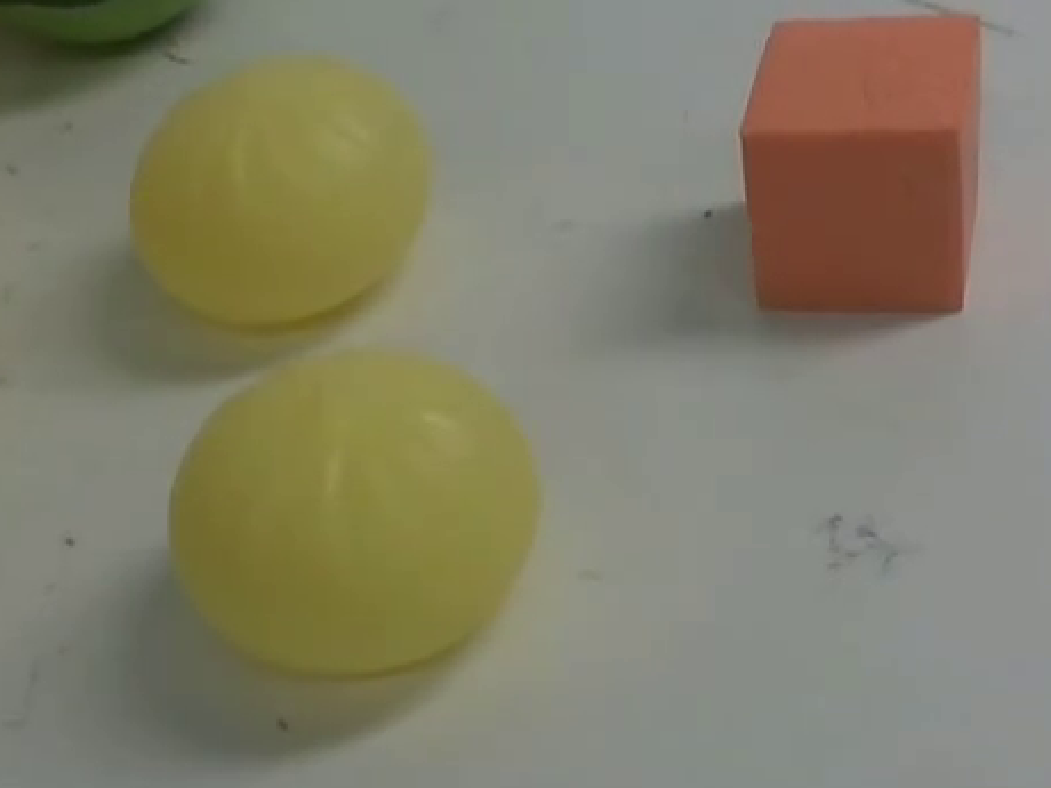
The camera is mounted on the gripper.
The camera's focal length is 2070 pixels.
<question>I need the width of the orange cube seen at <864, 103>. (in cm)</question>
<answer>3.5 centimetres</answer>
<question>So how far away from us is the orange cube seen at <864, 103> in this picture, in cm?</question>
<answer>32.0 centimetres</answer>
